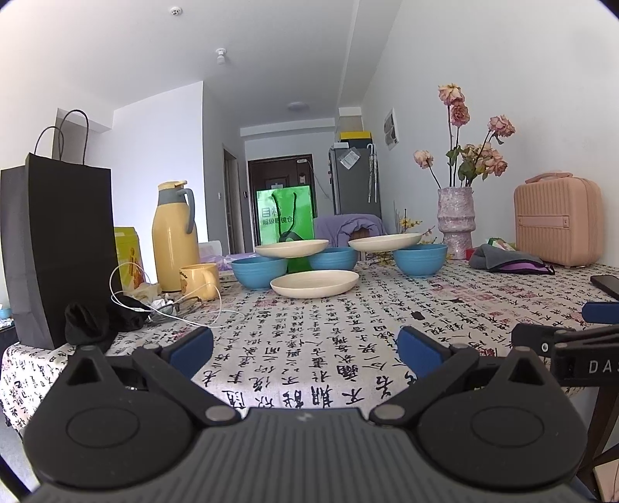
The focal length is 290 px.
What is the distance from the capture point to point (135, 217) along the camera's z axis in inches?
115.53

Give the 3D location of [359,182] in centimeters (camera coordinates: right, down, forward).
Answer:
(63.5, -89.6, 334.4)

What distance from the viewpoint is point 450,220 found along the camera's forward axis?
2.756ft

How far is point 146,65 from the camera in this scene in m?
2.15

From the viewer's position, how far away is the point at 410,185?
227.2cm

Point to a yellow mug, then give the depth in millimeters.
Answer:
[199, 281], 600 millimeters

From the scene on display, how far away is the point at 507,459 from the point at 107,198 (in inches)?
26.84

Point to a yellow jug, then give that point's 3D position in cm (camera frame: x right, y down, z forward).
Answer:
(175, 236), at (-35.5, -5.9, 72.7)

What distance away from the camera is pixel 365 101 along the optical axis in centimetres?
341.5

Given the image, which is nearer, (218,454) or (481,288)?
(218,454)

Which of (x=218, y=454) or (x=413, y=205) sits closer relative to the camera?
(x=218, y=454)

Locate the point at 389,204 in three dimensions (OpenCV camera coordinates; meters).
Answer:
(0.897, -0.576, 2.981)

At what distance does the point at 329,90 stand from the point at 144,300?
369.4 cm

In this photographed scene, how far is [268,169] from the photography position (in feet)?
16.64

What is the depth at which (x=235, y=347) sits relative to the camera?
356 millimetres

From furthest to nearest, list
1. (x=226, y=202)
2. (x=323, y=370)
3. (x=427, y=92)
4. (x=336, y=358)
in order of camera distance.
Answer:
(x=226, y=202)
(x=427, y=92)
(x=336, y=358)
(x=323, y=370)

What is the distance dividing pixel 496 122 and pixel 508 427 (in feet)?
3.17

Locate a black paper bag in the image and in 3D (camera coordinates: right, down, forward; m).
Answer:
(58, 248), at (-0.404, -0.015, 0.343)

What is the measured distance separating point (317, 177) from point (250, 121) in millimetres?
1517

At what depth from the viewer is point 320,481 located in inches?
1.55

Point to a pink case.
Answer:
(557, 220)
